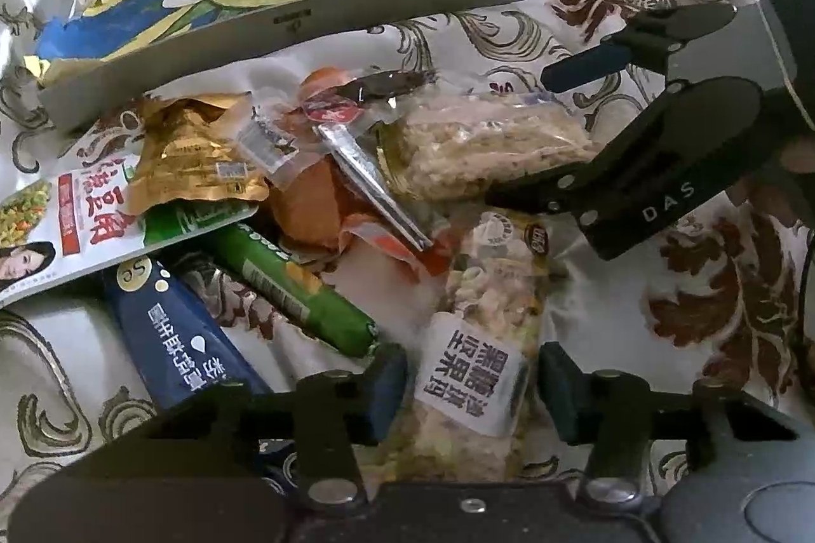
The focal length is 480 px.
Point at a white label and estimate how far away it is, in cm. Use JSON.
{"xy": [474, 380], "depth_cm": 12.8}
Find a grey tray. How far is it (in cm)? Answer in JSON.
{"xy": [290, 21], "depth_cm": 24.0}
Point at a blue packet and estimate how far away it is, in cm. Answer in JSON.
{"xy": [175, 342], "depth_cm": 13.2}
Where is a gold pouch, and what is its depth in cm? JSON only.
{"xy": [188, 157], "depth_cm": 17.8}
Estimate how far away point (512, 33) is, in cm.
30.3
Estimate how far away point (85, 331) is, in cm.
12.6
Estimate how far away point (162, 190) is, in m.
0.160
